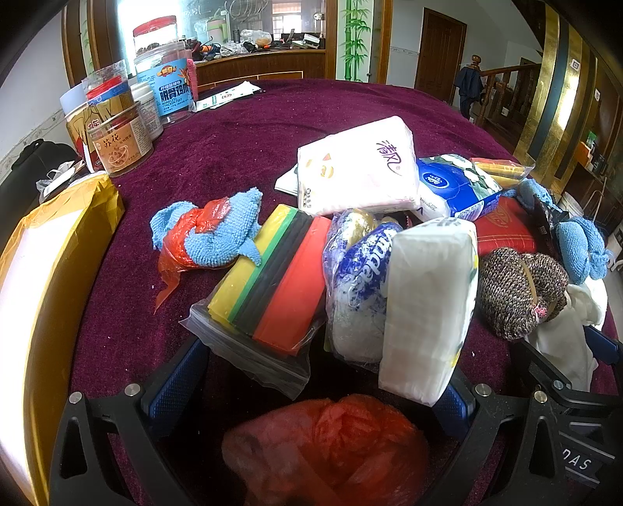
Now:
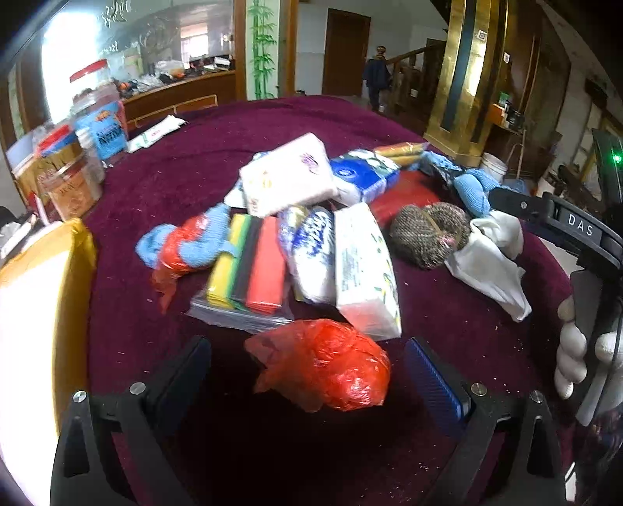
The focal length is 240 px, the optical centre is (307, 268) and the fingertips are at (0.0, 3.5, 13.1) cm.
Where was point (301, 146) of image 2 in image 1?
[382, 131]
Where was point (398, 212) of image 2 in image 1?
[491, 253]
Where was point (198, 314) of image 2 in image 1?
[193, 327]
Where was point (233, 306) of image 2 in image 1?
[236, 332]
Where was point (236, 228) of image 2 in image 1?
[273, 224]
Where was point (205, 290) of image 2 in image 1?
[208, 300]
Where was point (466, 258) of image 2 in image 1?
[549, 336]
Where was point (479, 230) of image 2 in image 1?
[570, 299]
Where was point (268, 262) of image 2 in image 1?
[300, 284]
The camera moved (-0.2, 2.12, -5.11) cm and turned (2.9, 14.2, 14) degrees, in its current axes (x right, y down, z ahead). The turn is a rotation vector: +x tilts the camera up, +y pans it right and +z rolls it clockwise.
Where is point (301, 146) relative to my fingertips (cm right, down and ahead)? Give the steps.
Same point in image 1: (382, 131)
Lens distortion: too large to triangulate
Depth by eye ≈ 17.7 cm
Right of the camera ≈ -0.5 cm
Down from the camera ≈ -9.8 cm
Offset = (right, down, depth) - fingertips = (-0.5, -9.8, 17.7) - (0.0, 3.5, 13.1) = (-0.5, -13.3, 4.6) cm
Between the fingers? no
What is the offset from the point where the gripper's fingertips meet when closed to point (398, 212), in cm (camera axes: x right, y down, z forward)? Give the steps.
Same point in image 1: (491, 253)
Lens distortion: too large to triangulate
Depth by eye ≈ 18.0 cm
Right of the camera ≈ 7.3 cm
Down from the camera ≈ -4.5 cm
Offset = (right, down, depth) - fingertips = (7.3, -4.5, 18.0) - (0.0, 3.5, 13.1) = (7.3, -8.0, 4.9) cm
Between the fingers? no
